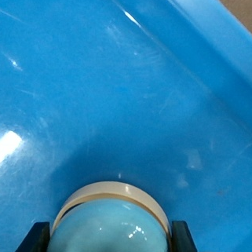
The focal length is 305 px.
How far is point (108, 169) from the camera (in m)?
0.161
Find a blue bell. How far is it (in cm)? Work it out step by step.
Position in the image: (109, 249)
Edges: (48, 246), (171, 246)
Size in pixels = 171 − 48 = 123 px
True size ≈ 5.5 cm
Depth = focal length × true size ÷ size in pixels = 305 × 5.5 ÷ 123 = 13.6 cm
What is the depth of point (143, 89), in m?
0.154
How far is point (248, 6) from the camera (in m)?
0.149
